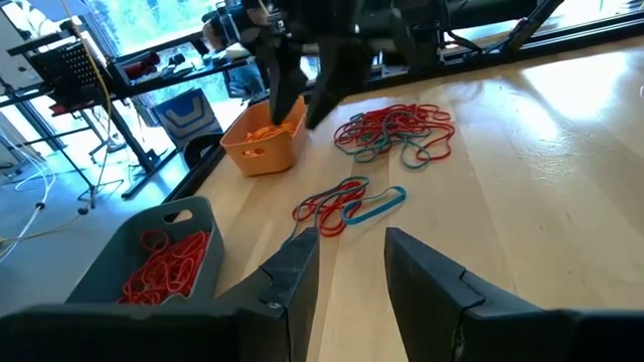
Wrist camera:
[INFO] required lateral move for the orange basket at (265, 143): left
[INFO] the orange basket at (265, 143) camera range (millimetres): 437
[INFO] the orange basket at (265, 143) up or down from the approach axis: down
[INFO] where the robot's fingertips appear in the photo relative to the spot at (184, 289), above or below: above
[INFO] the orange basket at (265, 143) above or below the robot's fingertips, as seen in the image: above
